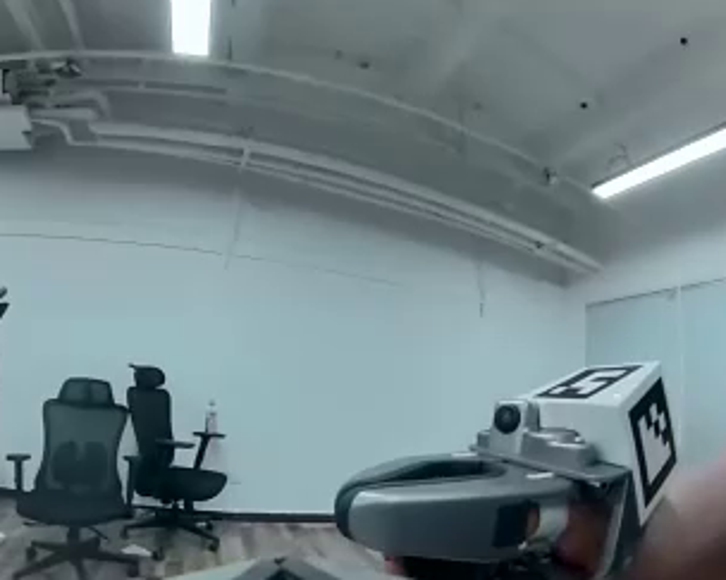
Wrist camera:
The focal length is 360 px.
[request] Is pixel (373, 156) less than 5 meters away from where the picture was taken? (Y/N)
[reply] Y.
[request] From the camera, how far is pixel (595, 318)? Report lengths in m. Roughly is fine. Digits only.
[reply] 4.1
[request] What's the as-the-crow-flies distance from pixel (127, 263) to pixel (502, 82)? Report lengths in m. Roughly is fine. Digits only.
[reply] 3.5
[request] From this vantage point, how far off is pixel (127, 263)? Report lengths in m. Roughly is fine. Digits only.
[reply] 2.5
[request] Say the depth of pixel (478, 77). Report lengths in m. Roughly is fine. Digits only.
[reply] 3.2
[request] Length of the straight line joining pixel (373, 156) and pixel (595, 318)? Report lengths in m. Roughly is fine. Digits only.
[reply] 3.0
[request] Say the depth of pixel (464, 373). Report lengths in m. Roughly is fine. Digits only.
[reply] 3.5
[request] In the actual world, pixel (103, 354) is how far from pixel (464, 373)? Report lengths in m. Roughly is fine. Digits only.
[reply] 3.2
